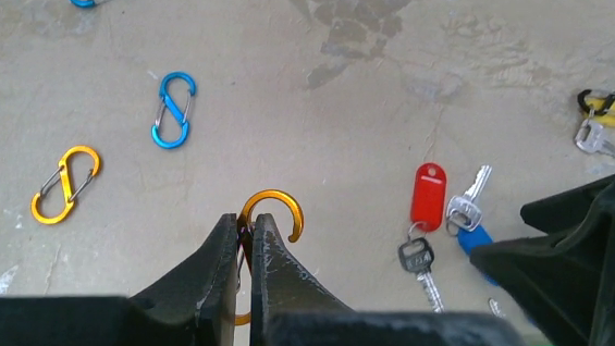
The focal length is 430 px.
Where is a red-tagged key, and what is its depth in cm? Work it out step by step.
Position in the image: (430, 182)
Edges: (425, 231), (432, 163)
Size in the image = √((432 − 425)² + (231 − 163)²) = 68 px
Physical size ≈ 4.8 cm
Depth = focal length × physical size ÷ size in the image = 430 × 4.8 ÷ 68 = 30.4 cm
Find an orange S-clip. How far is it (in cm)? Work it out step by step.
Position in the image: (62, 176)
Edges: (39, 221), (91, 149)
Size in the image = √((91 − 39)² + (221 − 149)²) = 89 px
Physical size ≈ 5.2 cm
Depth = focal length × physical size ÷ size in the image = 430 × 5.2 ÷ 89 = 25.1 cm
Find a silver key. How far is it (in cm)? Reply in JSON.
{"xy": [591, 140], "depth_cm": 32.6}
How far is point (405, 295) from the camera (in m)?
0.279
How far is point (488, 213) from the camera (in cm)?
30.1
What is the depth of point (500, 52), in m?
0.330
